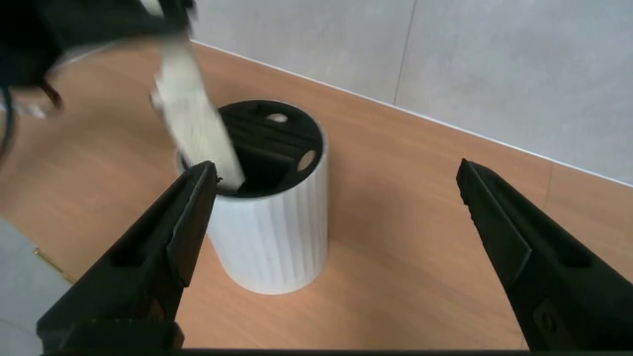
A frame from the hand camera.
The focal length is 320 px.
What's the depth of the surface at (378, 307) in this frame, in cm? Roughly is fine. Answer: 41 cm from the camera.
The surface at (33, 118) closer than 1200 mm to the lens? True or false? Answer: true
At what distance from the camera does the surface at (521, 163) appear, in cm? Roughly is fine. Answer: Close to 58 cm.
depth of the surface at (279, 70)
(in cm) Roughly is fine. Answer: Estimated at 81 cm.
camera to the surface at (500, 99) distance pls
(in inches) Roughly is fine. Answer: It's roughly 22 in from the lens.
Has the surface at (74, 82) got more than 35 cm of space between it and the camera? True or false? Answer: true
